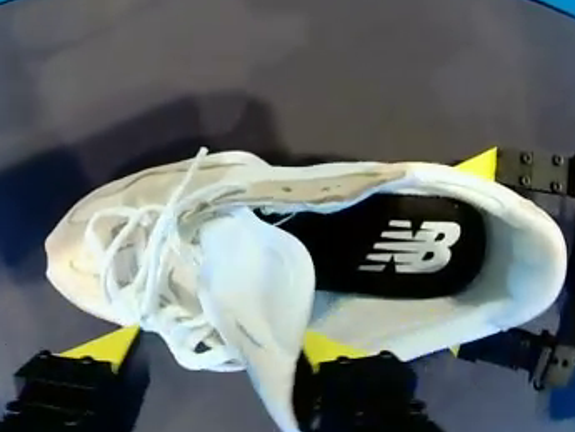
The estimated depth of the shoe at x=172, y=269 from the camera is 13.0 centimeters.
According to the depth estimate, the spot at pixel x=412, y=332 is 15.6 centimeters from the camera.
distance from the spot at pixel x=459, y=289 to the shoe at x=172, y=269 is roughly 16.1 centimeters
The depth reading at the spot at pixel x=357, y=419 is 7.4 centimeters.
